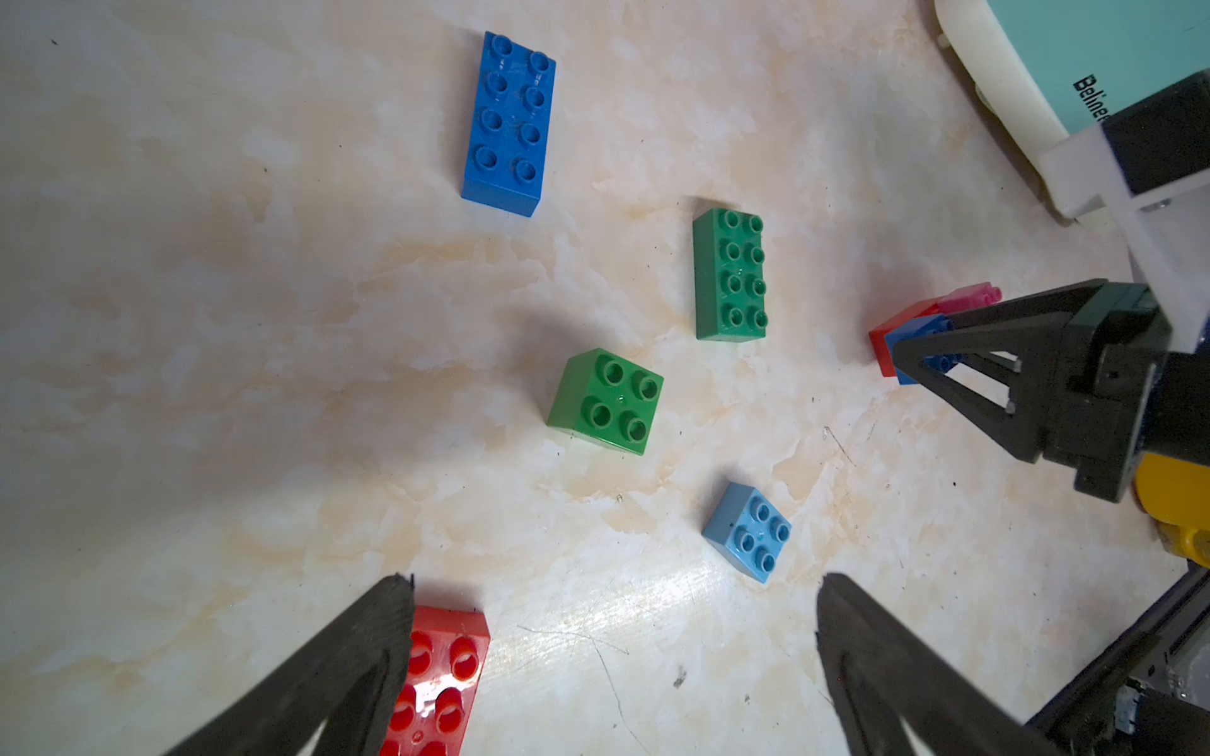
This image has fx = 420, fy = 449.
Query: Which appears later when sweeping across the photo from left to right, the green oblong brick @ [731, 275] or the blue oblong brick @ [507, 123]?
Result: the green oblong brick
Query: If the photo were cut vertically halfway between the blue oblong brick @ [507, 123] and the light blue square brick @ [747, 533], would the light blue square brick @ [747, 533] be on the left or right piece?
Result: right
